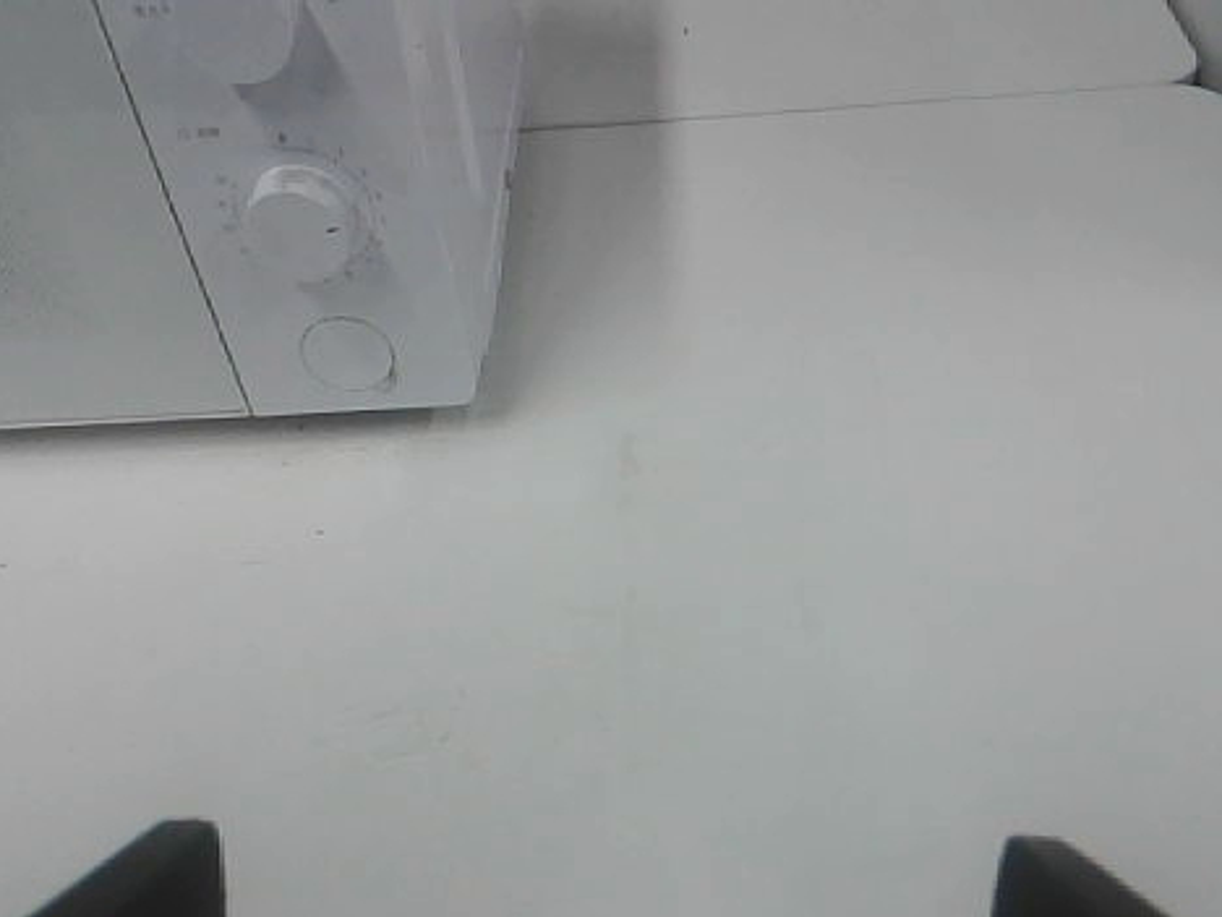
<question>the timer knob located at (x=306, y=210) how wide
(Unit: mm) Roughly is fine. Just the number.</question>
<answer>41</answer>
